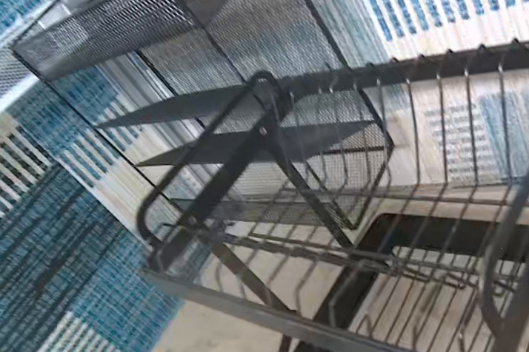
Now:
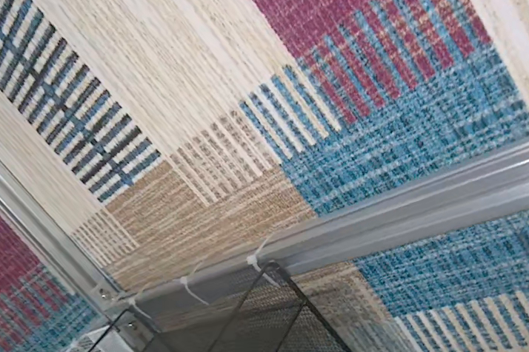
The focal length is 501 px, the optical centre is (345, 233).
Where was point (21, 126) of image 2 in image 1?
out of view
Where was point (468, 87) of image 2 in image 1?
out of view
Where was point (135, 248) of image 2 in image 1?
out of view
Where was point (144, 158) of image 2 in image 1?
out of view
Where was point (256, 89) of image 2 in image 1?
out of view
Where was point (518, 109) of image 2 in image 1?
out of view
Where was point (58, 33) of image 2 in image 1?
out of view
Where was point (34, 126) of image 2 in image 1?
out of view
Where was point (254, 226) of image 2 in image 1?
out of view
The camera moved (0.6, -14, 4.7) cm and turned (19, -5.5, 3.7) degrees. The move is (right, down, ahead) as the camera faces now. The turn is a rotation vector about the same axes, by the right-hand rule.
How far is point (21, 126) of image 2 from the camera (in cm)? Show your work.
Match in image 1: out of view, so can't triangulate
Depth ~ 58.6 cm
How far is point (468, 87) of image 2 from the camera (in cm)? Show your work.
Match in image 1: out of view, so can't triangulate
Depth ~ 33.9 cm
